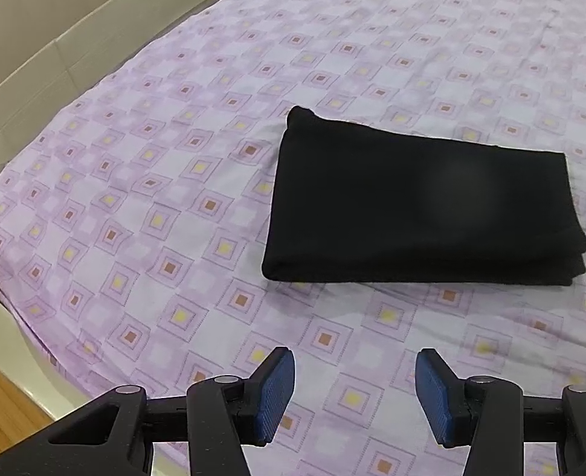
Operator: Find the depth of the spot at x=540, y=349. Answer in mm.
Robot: 311
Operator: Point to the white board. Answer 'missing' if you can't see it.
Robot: missing
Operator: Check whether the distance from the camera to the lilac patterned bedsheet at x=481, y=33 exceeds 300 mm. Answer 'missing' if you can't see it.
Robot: yes
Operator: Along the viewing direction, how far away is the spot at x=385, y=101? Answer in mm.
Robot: 510
